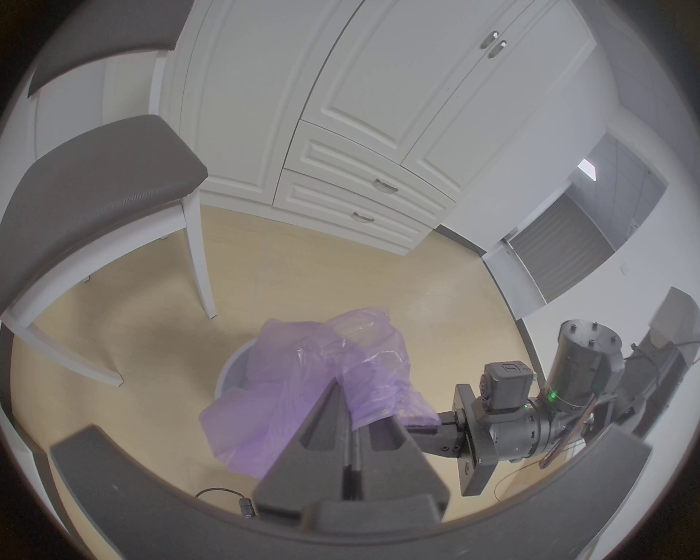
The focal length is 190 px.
Operator: how about the point at (191, 399), is it farther than 24 inches from the camera
(yes/no)
Robot: no
Operator: which of the point at (214, 309) and the point at (420, 286) does the camera see from farther away
Robot: the point at (420, 286)
Operator: Pick the nearer of the point at (272, 149) and the point at (446, 332).
Robot: the point at (272, 149)
Operator: Give me the depth of the point at (207, 139).
Robot: approximately 17.5 inches
Operator: How far off is the point at (470, 186) from whoever took this picture?
Robot: approximately 29.2 inches
Operator: Please determine how far apart the point at (214, 309) and the point at (420, 286) are.
Robot: approximately 39.3 inches
